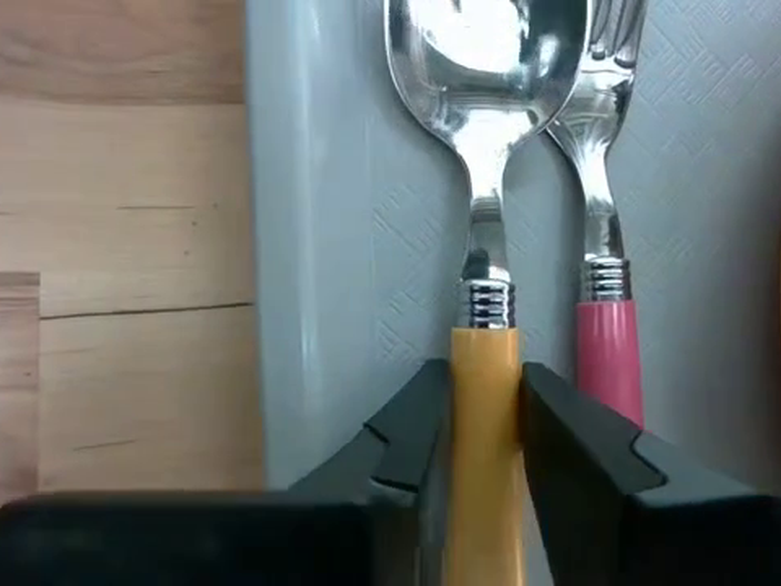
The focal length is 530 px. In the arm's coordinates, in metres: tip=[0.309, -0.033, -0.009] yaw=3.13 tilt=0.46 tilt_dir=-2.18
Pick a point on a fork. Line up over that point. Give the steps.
Fork: at (586, 124)
Going straight down, the gripper lands at: (491, 387)
Offset right in the image ≈ 0.016 m
Offset up in the image ≈ 0.054 m
Image right, in the arm's axes = (cos(yaw), sin(yaw)) = (cos(3.13), sin(3.13)) = (-1.000, 0.012)
Image up, in the arm's axes = (-sin(yaw), cos(yaw)) = (-0.012, -1.000)
Move = offset right × image right + offset up × image up = 0.016 × (-1.000, 0.012) + 0.054 × (-0.012, -1.000) = (-0.017, -0.054) m
Goal = tip + move = (0.309, -0.033) + (-0.017, -0.054) = (0.292, -0.087) m
Length of the move = √((-0.017)² + (-0.054)²) = 0.057 m
Already lined up (within 0.02 m)? 0.057 ≥ 0.02, so no
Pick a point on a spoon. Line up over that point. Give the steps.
Spoon: at (482, 54)
Going straight down, the gripper lands at: (491, 387)
Offset right in the image ≈ -0.007 m
Offset up in the image ≈ 0.066 m
Image right, in the arm's axes = (cos(yaw), sin(yaw)) = (cos(3.13), sin(3.13)) = (-1.000, 0.012)
Image up, in the arm's axes = (-sin(yaw), cos(yaw)) = (-0.012, -1.000)
Move = offset right × image right + offset up × image up = -0.007 × (-1.000, 0.012) + 0.066 × (-0.012, -1.000) = (0.006, -0.066) m
Goal = tip + move = (0.309, -0.033) + (0.006, -0.066) = (0.315, -0.099) m
Length of the move = √(0.006² + (-0.066)²) = 0.066 m
Already lined up (within 0.02 m)? 0.066 ≥ 0.02, so no
